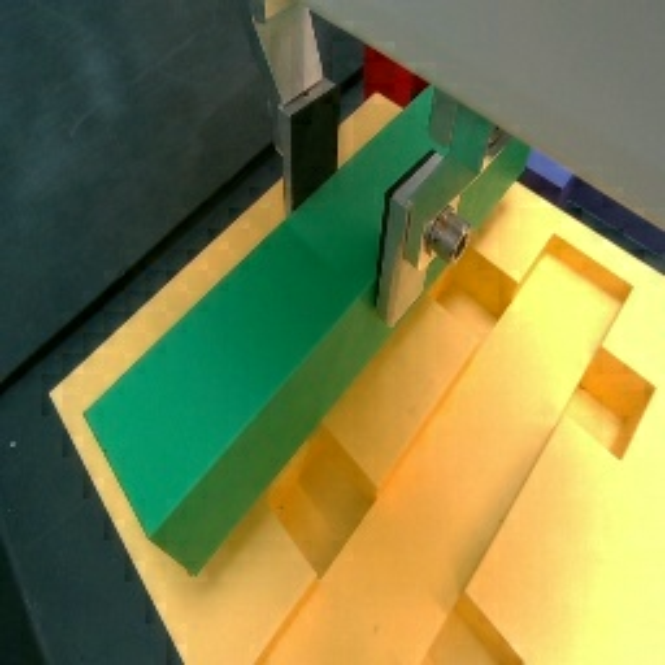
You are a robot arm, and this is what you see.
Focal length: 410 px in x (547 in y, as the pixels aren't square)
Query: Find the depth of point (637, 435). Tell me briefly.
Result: The depth is 16 cm.
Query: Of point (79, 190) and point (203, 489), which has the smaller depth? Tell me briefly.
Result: That would be point (203, 489).
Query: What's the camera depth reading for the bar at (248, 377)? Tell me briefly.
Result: Its depth is about 11 cm.
